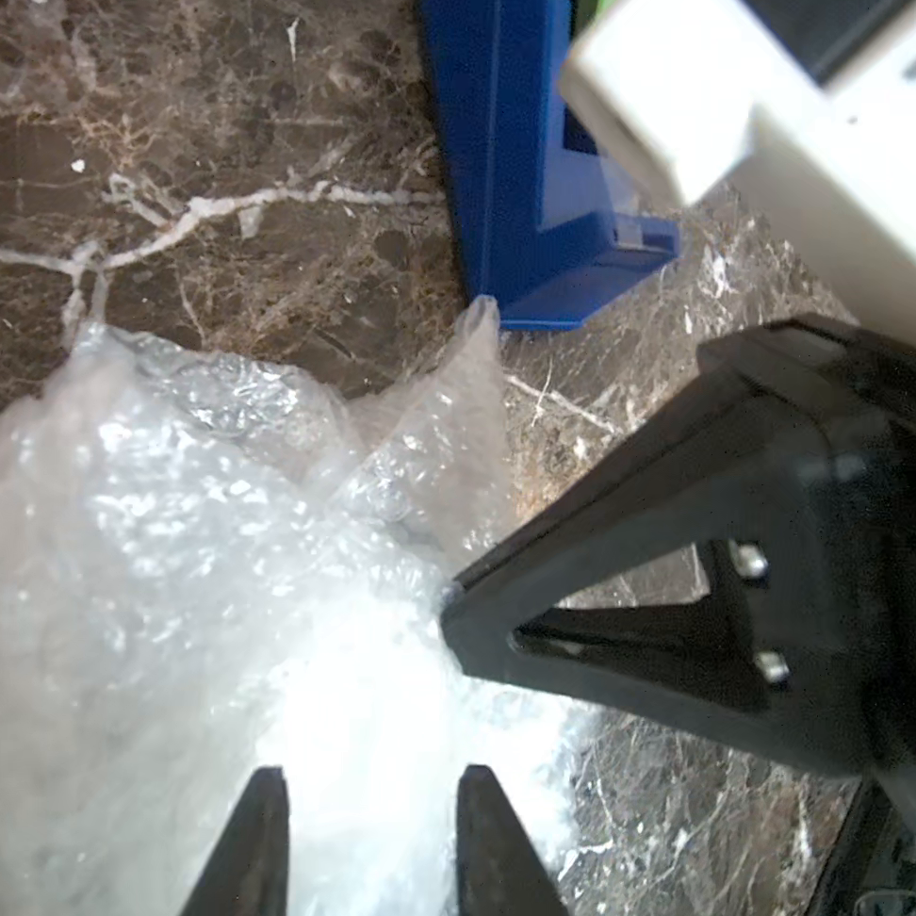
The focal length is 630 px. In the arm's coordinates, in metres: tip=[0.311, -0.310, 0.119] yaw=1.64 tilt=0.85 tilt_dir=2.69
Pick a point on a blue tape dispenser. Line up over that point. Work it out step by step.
Blue tape dispenser: at (542, 141)
Where the gripper would land: (194, 706)
Gap right in the picture ≈ 0.100 m
Gap up in the picture ≈ 0.178 m
Picture right, in the arm's axes = (cos(yaw), sin(yaw)) = (cos(1.64), sin(1.64)) = (-0.069, 0.998)
Picture up, in the arm's axes = (-sin(yaw), cos(yaw)) = (-0.998, -0.069)
Move = gap right · picture right + gap up · picture up = 0.100 · (-0.069, 0.998) + 0.178 · (-0.998, -0.069) = (-0.185, 0.088) m
Target = tip + move = (0.311, -0.310) + (-0.185, 0.088) = (0.126, -0.222) m
Distance to move = √((-0.185)² + 0.088²) = 0.205 m
Lined up before the move (within 0.02 m)? 0.205 ≥ 0.02, so no
